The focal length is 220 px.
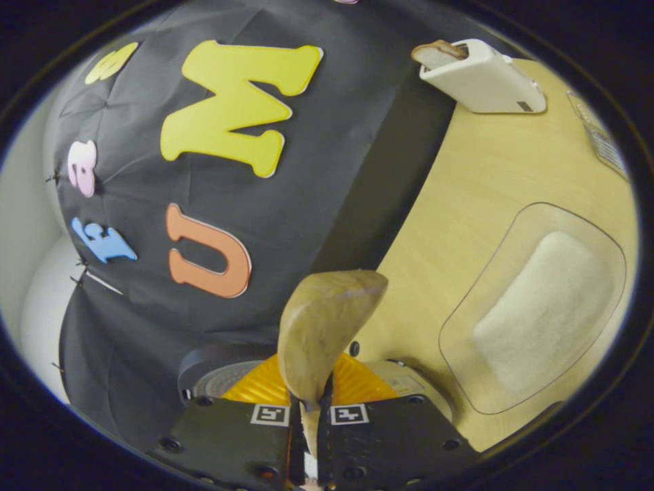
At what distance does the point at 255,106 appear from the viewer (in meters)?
0.351

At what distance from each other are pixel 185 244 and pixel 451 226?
661mm

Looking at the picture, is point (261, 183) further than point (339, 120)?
Yes

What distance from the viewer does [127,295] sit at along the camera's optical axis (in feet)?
2.009

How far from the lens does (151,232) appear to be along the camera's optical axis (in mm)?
511

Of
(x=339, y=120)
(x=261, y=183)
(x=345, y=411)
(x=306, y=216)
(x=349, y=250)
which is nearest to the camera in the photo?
(x=345, y=411)

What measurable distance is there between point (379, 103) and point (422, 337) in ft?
1.754

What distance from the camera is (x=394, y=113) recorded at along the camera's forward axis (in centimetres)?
38.1

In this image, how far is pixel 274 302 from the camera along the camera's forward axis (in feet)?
2.172

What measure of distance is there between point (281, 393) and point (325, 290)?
5.7cm

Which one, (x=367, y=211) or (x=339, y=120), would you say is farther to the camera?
(x=367, y=211)

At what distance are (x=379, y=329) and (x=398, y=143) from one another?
0.496 meters

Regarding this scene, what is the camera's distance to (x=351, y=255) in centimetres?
61.2

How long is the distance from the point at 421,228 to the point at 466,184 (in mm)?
165

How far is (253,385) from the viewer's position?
0.080 metres

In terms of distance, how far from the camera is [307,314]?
76 millimetres

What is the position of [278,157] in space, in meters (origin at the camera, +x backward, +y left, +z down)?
(-0.430, 0.094, -0.212)

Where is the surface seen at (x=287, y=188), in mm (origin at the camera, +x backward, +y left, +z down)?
(-474, 84, -143)

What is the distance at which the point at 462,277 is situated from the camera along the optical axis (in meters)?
0.347

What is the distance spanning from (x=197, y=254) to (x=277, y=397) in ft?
1.951

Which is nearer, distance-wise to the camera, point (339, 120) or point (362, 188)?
point (339, 120)

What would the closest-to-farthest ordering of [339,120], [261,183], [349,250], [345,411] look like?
[345,411] → [339,120] → [261,183] → [349,250]

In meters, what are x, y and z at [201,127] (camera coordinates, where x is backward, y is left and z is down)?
(-0.362, 0.253, -0.297)
